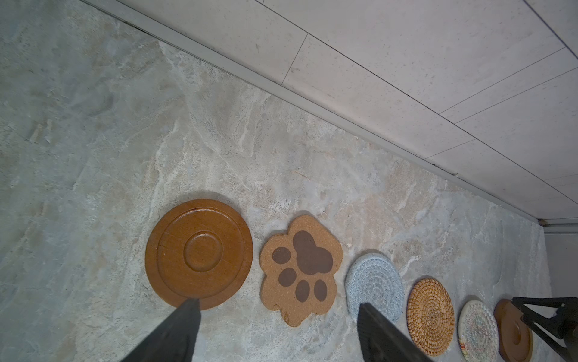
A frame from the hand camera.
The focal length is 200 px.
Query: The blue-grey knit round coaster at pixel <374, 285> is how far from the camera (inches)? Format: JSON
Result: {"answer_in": 11.8}
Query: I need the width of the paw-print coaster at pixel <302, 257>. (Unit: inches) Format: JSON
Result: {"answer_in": 4.7}
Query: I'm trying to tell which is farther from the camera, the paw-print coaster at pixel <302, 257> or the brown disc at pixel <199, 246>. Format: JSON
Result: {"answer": "paw-print coaster"}
